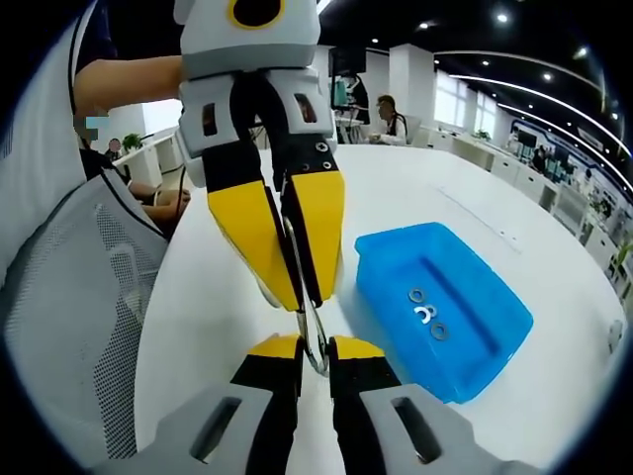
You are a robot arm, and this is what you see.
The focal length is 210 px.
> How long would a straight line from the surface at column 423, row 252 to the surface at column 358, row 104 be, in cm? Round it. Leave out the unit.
196
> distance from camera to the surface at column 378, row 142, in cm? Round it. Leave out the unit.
198
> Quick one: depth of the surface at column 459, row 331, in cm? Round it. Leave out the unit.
16
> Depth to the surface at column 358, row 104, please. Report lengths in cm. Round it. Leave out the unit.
166
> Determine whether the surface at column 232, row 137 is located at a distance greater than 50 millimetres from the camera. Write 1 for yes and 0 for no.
1
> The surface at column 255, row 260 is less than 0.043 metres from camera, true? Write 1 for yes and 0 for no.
0
